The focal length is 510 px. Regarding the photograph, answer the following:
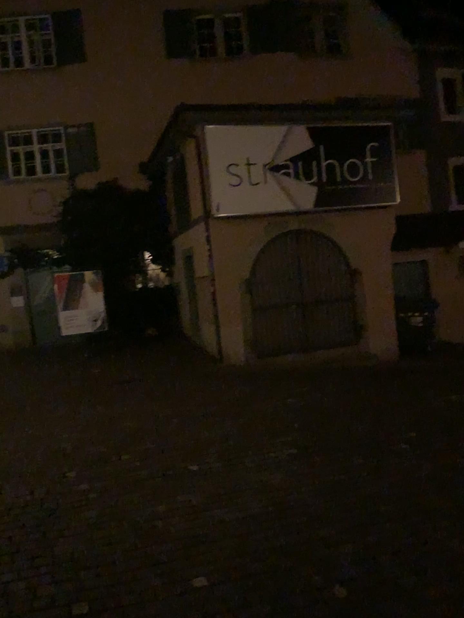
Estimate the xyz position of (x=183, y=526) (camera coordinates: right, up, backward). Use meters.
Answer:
(-0.31, -1.45, -3.32)

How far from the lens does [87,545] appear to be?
10.2 feet

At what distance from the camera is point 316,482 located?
3980 mm

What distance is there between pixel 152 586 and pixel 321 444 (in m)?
2.56

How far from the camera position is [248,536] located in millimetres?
3172

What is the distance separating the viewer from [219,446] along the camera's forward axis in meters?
4.89

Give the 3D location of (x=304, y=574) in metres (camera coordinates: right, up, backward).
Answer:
(0.39, -1.45, -2.74)

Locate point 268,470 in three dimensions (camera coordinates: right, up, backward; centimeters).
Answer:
(31, -140, -426)

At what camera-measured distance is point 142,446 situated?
4938 mm

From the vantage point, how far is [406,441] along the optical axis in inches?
193

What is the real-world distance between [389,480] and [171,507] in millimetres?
1694

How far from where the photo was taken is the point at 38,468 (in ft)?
14.5

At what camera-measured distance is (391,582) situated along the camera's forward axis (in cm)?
265

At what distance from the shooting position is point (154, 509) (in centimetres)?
359
